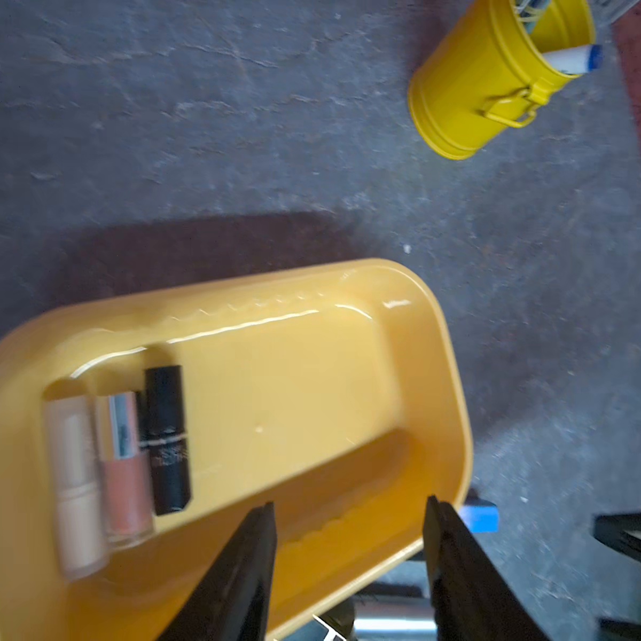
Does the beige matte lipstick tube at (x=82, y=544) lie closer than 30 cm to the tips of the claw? yes
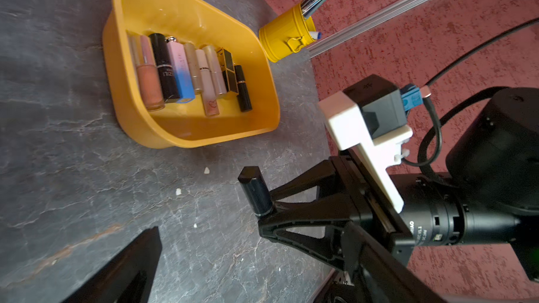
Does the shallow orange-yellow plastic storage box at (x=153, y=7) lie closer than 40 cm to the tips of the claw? yes
